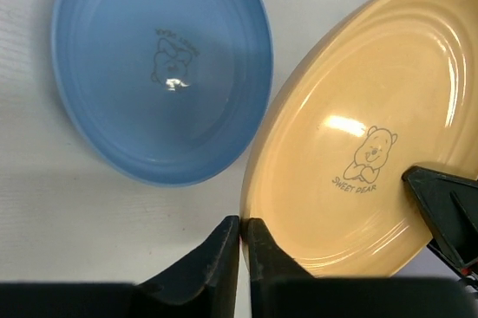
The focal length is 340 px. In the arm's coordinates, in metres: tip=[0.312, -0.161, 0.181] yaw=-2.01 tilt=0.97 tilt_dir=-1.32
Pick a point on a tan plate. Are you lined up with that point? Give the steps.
Tan plate: pixel (409, 85)
Spot straight below the gripper: (88, 159)
Offset right in the image ~ 0.110 m
Offset up in the image ~ 0.056 m
Image right, in the arm's axes = (cos(yaw), sin(yaw)) = (cos(-2.01), sin(-2.01)) = (-0.425, -0.905)
Image up, in the arm's axes = (-sin(yaw), cos(yaw)) = (0.905, -0.425)
Move = offset right * image right + offset up * image up = 0.110 * (-0.425, -0.905) + 0.056 * (0.905, -0.425) = (0.004, -0.123) m
New position = tip + move = (0.312, -0.161) + (0.004, -0.123) = (0.316, -0.284) m
Distance to move = sqrt(0.004**2 + (-0.123)**2) = 0.123 m
Lined up (within 0.02 m)? 0.123 >= 0.02, so no
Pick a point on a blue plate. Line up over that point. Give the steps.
Blue plate: pixel (162, 52)
Spot straight below the gripper: (88, 159)
Offset right in the image ~ 0.070 m
Offset up in the image ~ 0.077 m
Image right, in the arm's axes = (cos(yaw), sin(yaw)) = (cos(-2.01), sin(-2.01)) = (-0.425, -0.905)
Image up, in the arm's axes = (-sin(yaw), cos(yaw)) = (0.905, -0.425)
Move = offset right * image right + offset up * image up = 0.070 * (-0.425, -0.905) + 0.077 * (0.905, -0.425) = (0.040, -0.096) m
New position = tip + move = (0.312, -0.161) + (0.040, -0.096) = (0.352, -0.257) m
Distance to move = sqrt(0.040**2 + (-0.096)**2) = 0.104 m
Lined up to begin with (within 0.02 m)? 0.104 >= 0.02, so no
